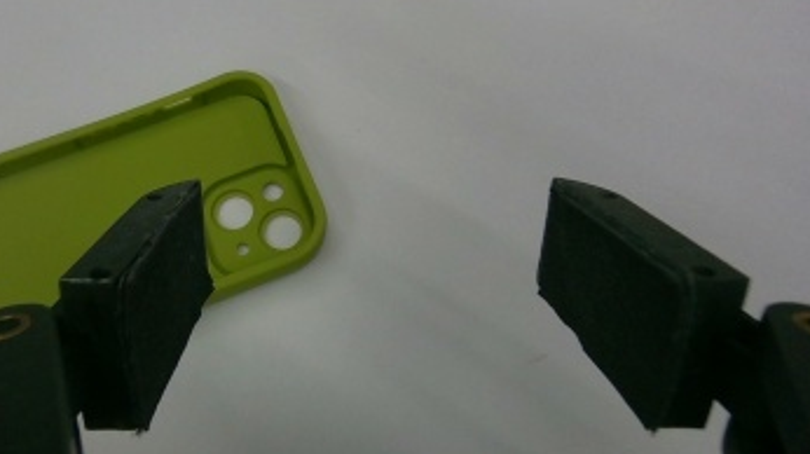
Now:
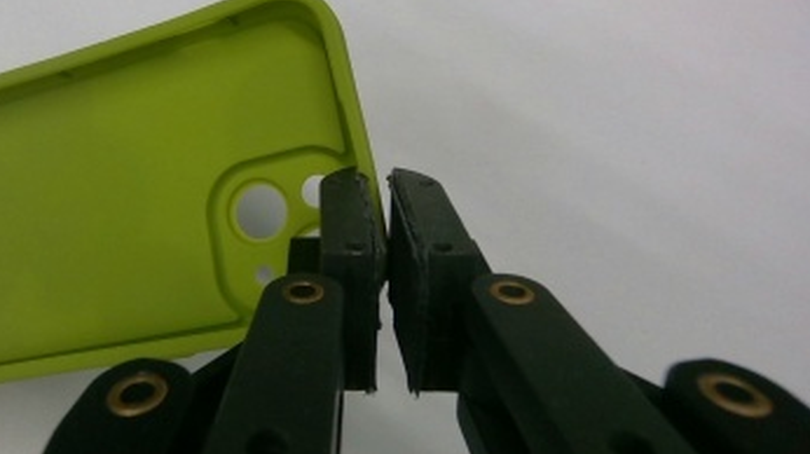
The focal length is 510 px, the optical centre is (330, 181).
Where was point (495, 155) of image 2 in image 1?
[462, 127]
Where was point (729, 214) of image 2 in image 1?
[704, 168]
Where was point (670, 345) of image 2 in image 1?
hidden
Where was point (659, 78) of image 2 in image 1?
[623, 40]
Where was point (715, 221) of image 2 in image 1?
[690, 176]
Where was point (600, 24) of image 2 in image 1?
out of view
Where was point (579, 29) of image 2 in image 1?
out of view
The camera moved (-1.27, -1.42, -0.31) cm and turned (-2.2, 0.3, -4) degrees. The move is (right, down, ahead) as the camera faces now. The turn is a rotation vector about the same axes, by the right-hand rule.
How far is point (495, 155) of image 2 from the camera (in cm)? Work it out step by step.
In image 1: (462, 127)
Lens distortion: small
Corrected for the turn = (462, 127) rotated by (2.2, -0.3, 4) degrees = (464, 117)
Parallax in y = 117 - 155 = -38 px
Pixels from centre = 117 - 181 = -64 px
Depth = (focal length * move down - pixels from centre * move ahead) / parallax = (510 * (-1.42) - (-64) * (-0.31)) / (-38) = (-724.2 - 19.84) / (-38) = -744.04 / (-38) = 19.6 cm
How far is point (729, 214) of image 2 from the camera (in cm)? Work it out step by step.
In image 1: (704, 168)
Lens distortion: small
Corrected for the turn = (704, 168) rotated by (2.2, -0.3, 4) degrees = (701, 174)
Parallax in y = 174 - 214 = -40 px
Pixels from centre = 174 - 181 = -7 px
Depth = (focal length * move down - pixels from centre * move ahead) / parallax = (510 * (-1.42) - (-7) * (-0.31)) / (-40) = (-724.2 - 2.17) / (-40) = -726.37 / (-40) = 18.2 cm
